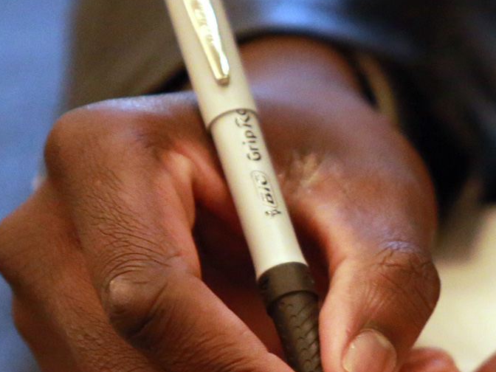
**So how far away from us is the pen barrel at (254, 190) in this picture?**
The camera sees the pen barrel at (254, 190) at a depth of 32.1 centimetres.

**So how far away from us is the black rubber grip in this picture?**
The camera sees the black rubber grip at a depth of 30.4 centimetres.

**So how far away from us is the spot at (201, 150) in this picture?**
The camera sees the spot at (201, 150) at a depth of 33.4 centimetres.

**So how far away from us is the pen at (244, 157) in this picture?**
The camera sees the pen at (244, 157) at a depth of 32.6 centimetres.

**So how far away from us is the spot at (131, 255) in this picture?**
The camera sees the spot at (131, 255) at a depth of 30.0 centimetres.

